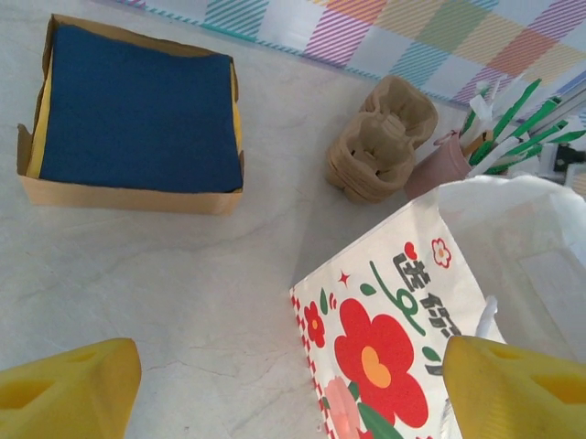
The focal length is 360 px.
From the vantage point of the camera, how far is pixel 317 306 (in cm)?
35.7

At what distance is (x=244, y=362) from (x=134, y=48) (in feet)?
1.275

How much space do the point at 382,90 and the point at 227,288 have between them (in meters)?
0.358

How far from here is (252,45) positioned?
1.942 feet

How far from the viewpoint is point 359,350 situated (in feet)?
0.967

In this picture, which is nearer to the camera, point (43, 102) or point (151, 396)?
point (151, 396)

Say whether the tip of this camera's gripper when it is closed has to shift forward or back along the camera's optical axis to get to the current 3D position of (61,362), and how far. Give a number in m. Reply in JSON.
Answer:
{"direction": "back", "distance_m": 0.017}

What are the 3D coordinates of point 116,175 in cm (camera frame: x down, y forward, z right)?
(-4.6, 36.5, -17.4)

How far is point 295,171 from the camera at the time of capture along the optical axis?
50.5cm

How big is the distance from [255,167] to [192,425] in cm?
30.5

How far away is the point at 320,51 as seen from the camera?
0.639 metres

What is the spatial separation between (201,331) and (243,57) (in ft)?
1.370

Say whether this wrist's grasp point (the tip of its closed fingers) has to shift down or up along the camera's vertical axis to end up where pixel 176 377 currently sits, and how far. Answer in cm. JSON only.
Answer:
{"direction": "down", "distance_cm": 11.6}

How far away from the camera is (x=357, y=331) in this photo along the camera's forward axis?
29.4 centimetres

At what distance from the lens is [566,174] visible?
1.100 feet

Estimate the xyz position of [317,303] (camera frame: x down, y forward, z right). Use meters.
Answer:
(0.082, 0.356, 0.029)

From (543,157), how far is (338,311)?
25.4 centimetres

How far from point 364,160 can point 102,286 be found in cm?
36.1

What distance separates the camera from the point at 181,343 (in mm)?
358

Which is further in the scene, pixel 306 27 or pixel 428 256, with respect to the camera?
pixel 306 27

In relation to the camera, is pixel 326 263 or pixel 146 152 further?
pixel 146 152

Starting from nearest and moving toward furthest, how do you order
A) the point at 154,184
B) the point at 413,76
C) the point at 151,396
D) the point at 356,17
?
the point at 151,396 → the point at 154,184 → the point at 356,17 → the point at 413,76

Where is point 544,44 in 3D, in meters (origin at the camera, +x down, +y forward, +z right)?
(-0.328, 0.661, 0.476)

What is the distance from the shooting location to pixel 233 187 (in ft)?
1.292

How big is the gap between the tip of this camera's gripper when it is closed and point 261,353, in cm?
31.2

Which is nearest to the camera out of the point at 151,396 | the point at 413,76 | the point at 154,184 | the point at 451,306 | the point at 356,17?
the point at 451,306

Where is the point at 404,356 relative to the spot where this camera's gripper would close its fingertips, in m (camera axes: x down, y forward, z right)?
(0.058, 0.152, 0.079)
